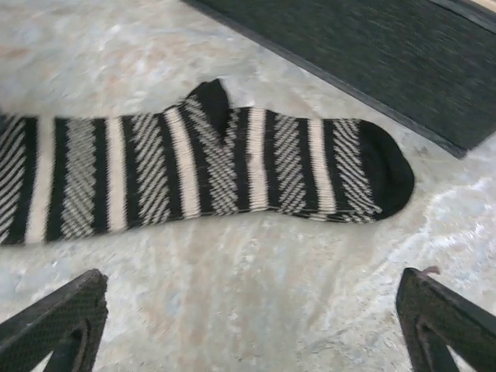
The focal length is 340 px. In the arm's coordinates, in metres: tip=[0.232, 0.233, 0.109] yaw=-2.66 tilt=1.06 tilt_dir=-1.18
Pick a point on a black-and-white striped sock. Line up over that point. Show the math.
Black-and-white striped sock: pixel (61, 179)
Spot straight below the gripper: (221, 337)
Error right in the image ≈ -0.102 m
Error up in the image ≈ 0.081 m
Image right, in the arm's axes = (cos(yaw), sin(yaw)) = (cos(-2.66), sin(-2.66)) = (-0.886, -0.463)
Image up, in the arm's axes = (-sin(yaw), cos(yaw)) = (0.463, -0.886)
Move = error right × image right + error up × image up = -0.102 × (-0.886, -0.463) + 0.081 × (0.463, -0.886) = (0.128, -0.025) m
New position = tip + move = (0.232, 0.233) + (0.128, -0.025) = (0.360, 0.208) m
Length of the move = √(0.128² + (-0.025)²) = 0.130 m
Lined up before the move (within 0.02 m)? 0.130 ≥ 0.02, so no
